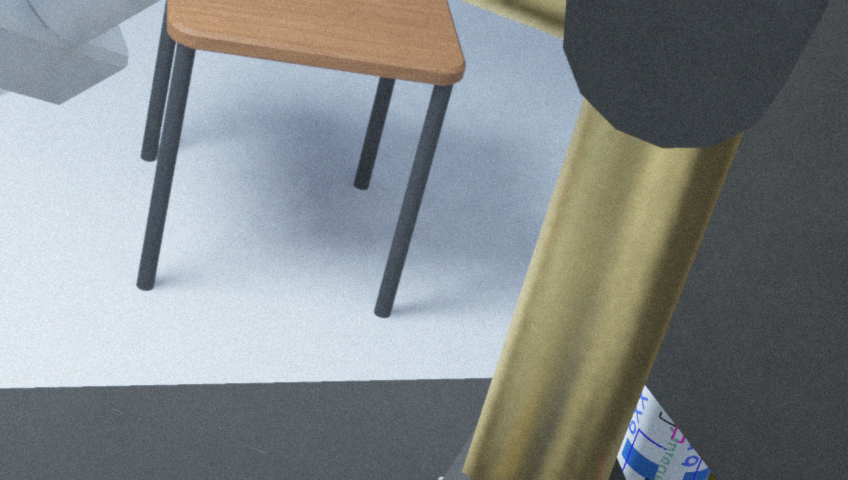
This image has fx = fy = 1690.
Operator: depth from camera for point 408,17
Robot: 101.3 inches.
Operator: depth from camera for point 703,353
Robot: 36.5 inches.
Operator: depth from camera for point 557,412
Robot: 30.8 inches.
Operator: depth from camera for point 671,5
Robot: 26.0 inches.
Operator: depth from camera for point 234,431
Robot: 43.1 inches.
Operator: depth from camera for point 700,203
Robot: 28.6 inches.
Operator: Estimate the distance from the camera to point 403,1.
Robot: 103.0 inches.
